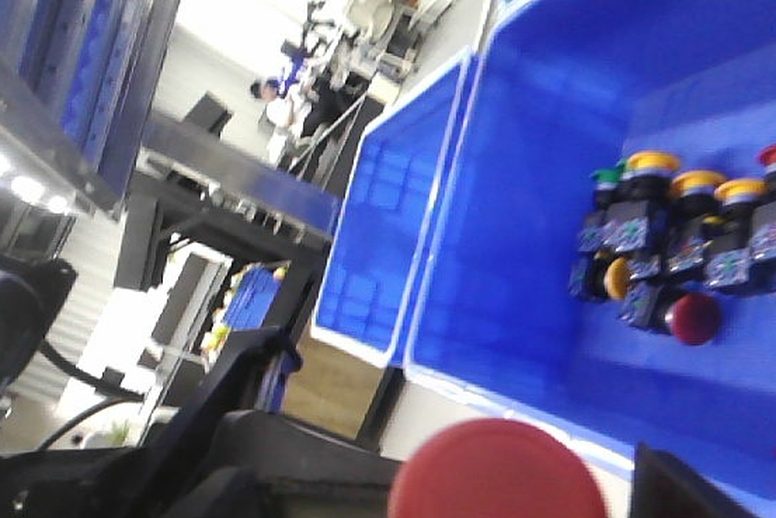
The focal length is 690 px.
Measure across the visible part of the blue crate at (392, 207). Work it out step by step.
True span: about 31.3 cm
Edges: (354, 354), (421, 87)
Span in the image = sqrt((421 - 354)^2 + (354 - 87)^2) = 275 px
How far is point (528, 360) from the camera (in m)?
0.64
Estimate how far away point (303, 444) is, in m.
0.18
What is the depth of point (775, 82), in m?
0.51
